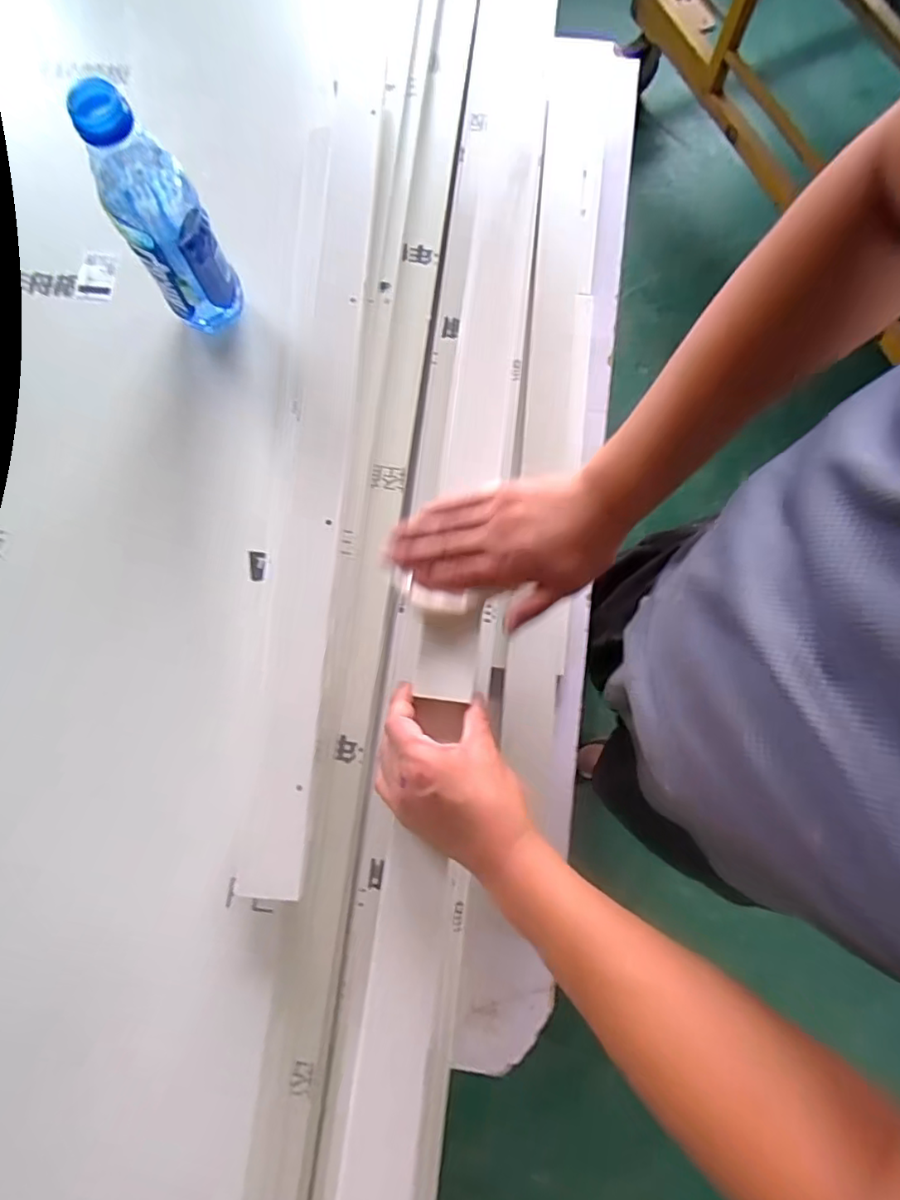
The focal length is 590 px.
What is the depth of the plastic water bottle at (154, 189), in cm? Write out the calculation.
Opposite edges: (72, 85), (231, 326)
Actual span ≈ 24.0 cm
Span in pixels = √((231 − 72)² + (326 − 85)²) = 289 px
Distance = focal length × actual span ÷ span in pixels = 590 × 24.0 ÷ 289 = 49.0 cm
